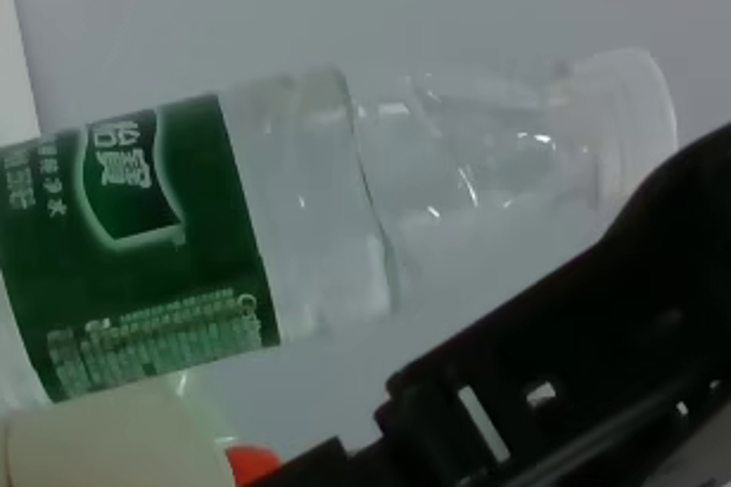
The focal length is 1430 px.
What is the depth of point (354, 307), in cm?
31.9
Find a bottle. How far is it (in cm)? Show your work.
Position in the image: (257, 217)
Opposite edges: (242, 87), (305, 338)
Size in the image = √((305 - 242)² + (338 - 87)²) = 259 px
Actual size ≈ 5.7 cm
Depth = focal length × actual size / size in the image = 1430 × 5.7 / 259 = 31.5 cm
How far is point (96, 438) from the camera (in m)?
0.377
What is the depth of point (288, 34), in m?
0.776
